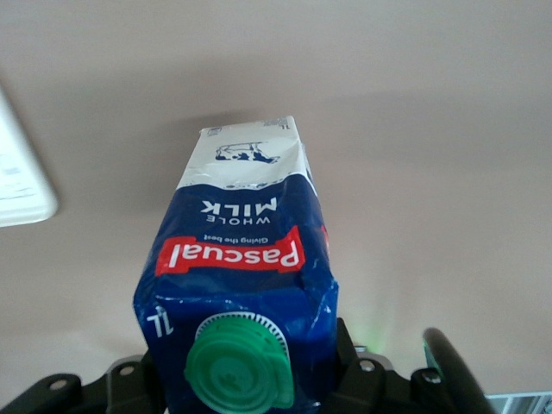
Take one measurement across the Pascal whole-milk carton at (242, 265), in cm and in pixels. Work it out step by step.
Actual size ≈ 5.7 cm
Opposite edges: (146, 265), (328, 265)
Size in pixels = 328 - 146 = 182 px
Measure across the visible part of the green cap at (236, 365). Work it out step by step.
Actual size ≈ 3.0 cm
Opposite edges: (186, 365), (290, 365)
Size in pixels = 290 - 186 = 104 px
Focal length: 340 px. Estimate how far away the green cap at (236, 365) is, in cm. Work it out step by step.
Depth = focal length * actual size / size in pixels = 340 * 3.0 / 104 = 9.8 cm
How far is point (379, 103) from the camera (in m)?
0.41
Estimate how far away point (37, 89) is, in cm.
39.2
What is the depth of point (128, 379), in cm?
10.6
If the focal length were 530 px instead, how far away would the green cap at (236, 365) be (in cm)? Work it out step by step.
Depth = focal length * actual size / size in pixels = 530 * 3.0 / 104 = 15.3 cm
